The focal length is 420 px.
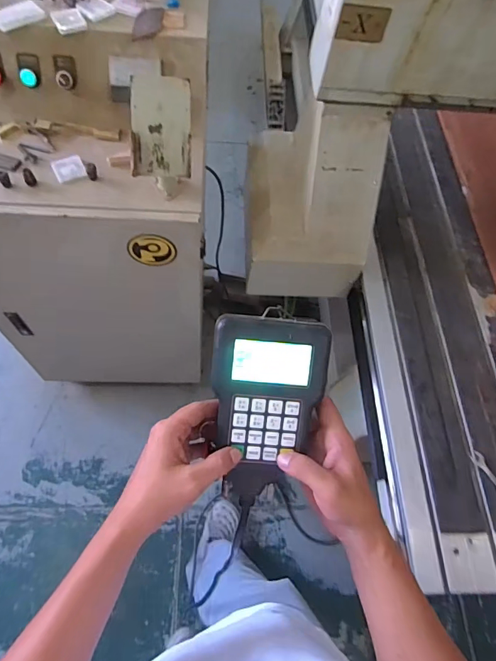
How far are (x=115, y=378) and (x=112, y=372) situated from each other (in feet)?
0.09

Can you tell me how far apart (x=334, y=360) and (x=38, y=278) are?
920mm

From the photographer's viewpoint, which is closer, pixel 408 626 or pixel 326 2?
pixel 408 626

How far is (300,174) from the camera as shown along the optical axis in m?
0.94

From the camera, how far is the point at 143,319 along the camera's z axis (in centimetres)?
132.1

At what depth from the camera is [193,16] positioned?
2.673 feet

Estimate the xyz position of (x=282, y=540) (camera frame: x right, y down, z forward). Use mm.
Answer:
(110, 684, 1391)

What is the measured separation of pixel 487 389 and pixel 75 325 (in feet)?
3.52

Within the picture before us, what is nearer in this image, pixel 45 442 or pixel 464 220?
pixel 464 220

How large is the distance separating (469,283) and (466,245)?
0.12 m

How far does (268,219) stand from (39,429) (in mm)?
1123

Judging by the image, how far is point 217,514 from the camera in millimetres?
1353

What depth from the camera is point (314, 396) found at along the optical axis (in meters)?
0.40

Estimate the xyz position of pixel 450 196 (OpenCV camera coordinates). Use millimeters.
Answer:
(538, -357, 1139)

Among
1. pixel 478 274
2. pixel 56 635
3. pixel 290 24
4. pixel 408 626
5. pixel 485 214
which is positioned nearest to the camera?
pixel 56 635

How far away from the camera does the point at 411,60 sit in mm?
737

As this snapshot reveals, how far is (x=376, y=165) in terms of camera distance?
865mm

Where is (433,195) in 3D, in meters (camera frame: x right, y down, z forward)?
(0.495, -0.364, 1.142)

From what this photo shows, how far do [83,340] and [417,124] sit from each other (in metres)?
1.18

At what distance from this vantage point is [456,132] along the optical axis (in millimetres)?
1237

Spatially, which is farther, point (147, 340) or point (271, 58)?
point (271, 58)

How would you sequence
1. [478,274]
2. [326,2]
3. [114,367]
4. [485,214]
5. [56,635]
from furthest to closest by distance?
[114,367] → [485,214] → [478,274] → [326,2] → [56,635]

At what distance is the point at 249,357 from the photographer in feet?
1.29
